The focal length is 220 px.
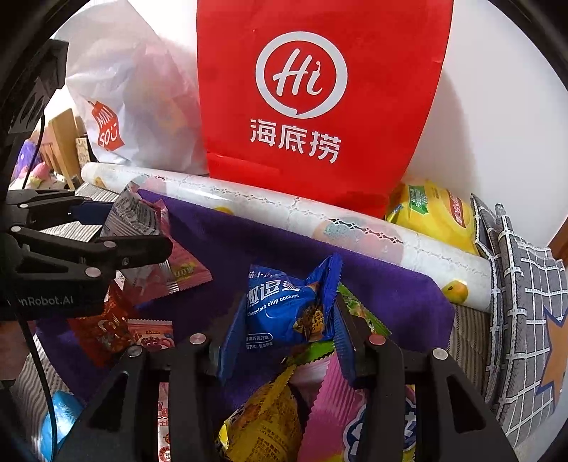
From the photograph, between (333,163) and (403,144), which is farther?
(333,163)

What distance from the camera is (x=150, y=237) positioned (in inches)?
4.36

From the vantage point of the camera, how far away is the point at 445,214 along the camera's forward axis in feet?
0.704

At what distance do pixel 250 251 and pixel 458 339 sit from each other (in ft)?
0.775

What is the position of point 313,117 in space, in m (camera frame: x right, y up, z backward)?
(0.022, 0.109, -0.168)

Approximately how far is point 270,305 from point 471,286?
0.681 ft

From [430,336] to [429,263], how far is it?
6.8cm

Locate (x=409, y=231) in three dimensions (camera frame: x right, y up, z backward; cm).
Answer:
(11.7, 1.0, -18.8)

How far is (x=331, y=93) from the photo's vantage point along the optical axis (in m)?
0.148

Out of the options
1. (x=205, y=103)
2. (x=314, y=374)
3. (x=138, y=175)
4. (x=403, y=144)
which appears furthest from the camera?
(x=138, y=175)

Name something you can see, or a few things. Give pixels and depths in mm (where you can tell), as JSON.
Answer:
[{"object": "grey checked cushion", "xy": [525, 284]}, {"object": "yellow packet", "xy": [266, 426], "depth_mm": 70}, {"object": "blue chocolate chip cookie packet", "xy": [284, 306], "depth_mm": 106}, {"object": "yellow bag", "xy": [437, 213], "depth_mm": 212}]

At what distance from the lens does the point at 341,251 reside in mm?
178

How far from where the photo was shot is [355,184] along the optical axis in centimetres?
19.9

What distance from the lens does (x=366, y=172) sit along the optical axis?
0.611 feet

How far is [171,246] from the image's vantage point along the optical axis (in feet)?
0.417

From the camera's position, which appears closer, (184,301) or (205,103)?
(184,301)

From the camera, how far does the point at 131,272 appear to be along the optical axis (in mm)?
135

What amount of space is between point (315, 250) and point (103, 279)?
0.153 m
